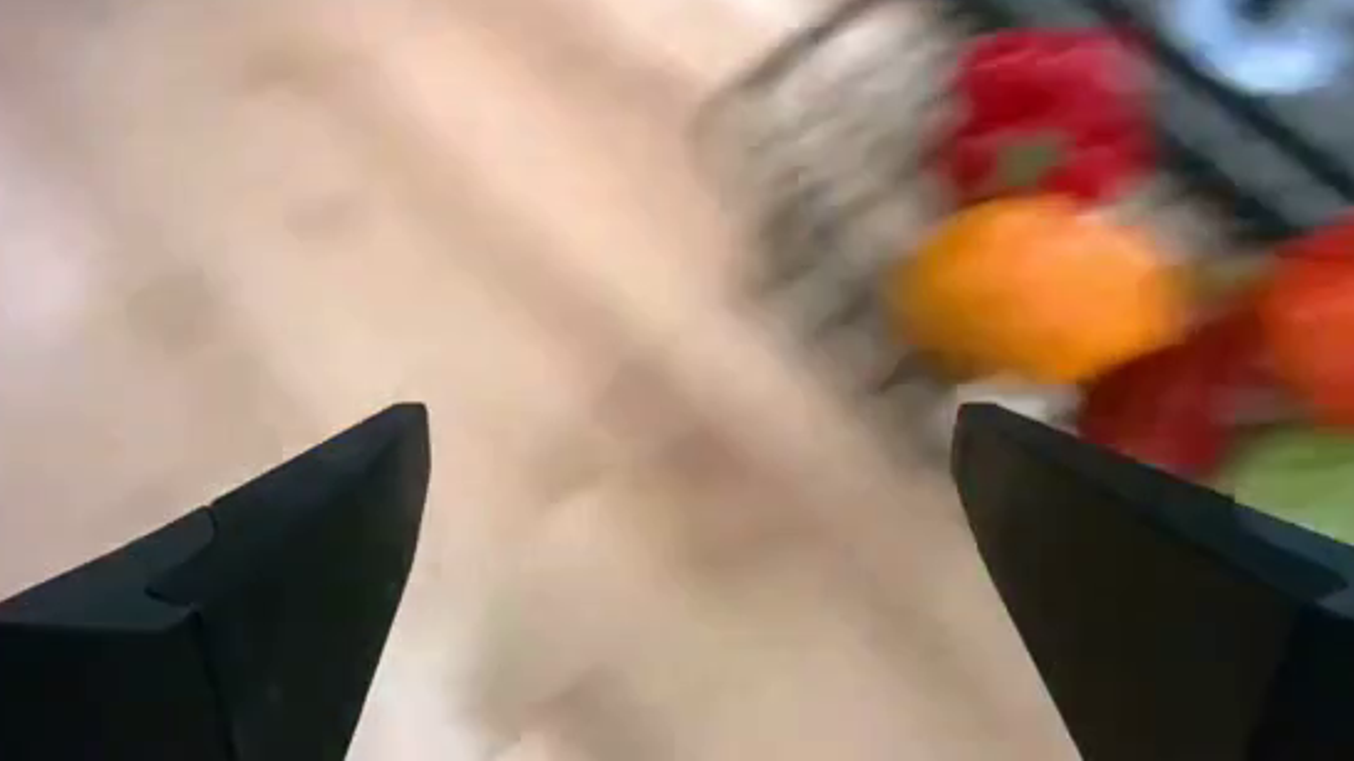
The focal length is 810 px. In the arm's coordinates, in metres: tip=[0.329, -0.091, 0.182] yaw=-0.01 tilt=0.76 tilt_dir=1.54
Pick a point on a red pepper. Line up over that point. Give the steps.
Red pepper: pixel (1050, 137)
Spot straight below the gripper: (654, 574)
Offset right in the picture ≈ 0.139 m
Offset up in the picture ≈ 0.143 m
Picture right, in the arm's axes = (cos(yaw), sin(yaw)) = (cos(-0.01), sin(-0.01)) = (1.000, -0.010)
Picture up, in the arm's axes = (-sin(yaw), cos(yaw)) = (0.010, 1.000)
Move = offset right × picture right + offset up × picture up = 0.139 × (1.000, -0.010) + 0.143 × (0.010, 1.000) = (0.140, 0.142) m
New position = tip + move = (0.329, -0.091) + (0.140, 0.142) = (0.469, 0.051) m
Distance to move = √(0.140² + 0.142²) = 0.199 m
Lined up before moving (within 0.02 m)? 0.199 ≥ 0.02, so no
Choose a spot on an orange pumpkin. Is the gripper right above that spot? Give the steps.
Orange pumpkin: pixel (1032, 293)
Spot straight below the gripper: (654, 574)
Offset right in the picture ≈ 0.125 m
Offset up in the picture ≈ 0.086 m
Picture right, in the arm's axes = (cos(yaw), sin(yaw)) = (cos(-0.01), sin(-0.01)) = (1.000, -0.010)
Picture up, in the arm's axes = (-sin(yaw), cos(yaw)) = (0.010, 1.000)
Move = offset right × picture right + offset up × picture up = 0.125 × (1.000, -0.010) + 0.086 × (0.010, 1.000) = (0.126, 0.085) m
New position = tip + move = (0.329, -0.091) + (0.126, 0.085) = (0.455, -0.006) m
Distance to move = √(0.126² + 0.085²) = 0.152 m
Lined up (within 0.02 m)? 0.152 ≥ 0.02, so no
